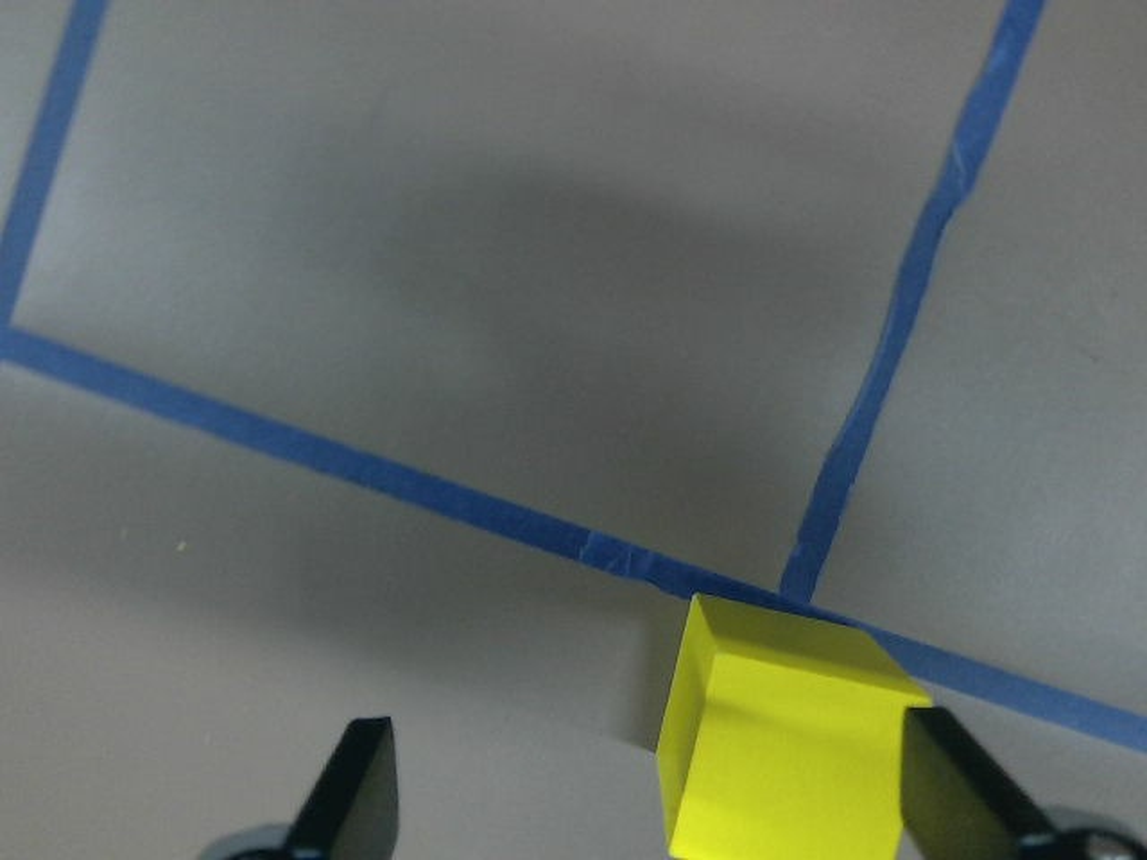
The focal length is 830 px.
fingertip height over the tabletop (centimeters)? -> The drop is 7.7 cm.
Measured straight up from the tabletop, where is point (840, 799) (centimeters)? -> It's 4.9 cm up.
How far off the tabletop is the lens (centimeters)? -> It's 23.3 cm up.
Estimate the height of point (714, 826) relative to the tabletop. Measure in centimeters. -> Its height is 4.9 cm.
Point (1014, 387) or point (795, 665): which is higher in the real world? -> It's point (795, 665).
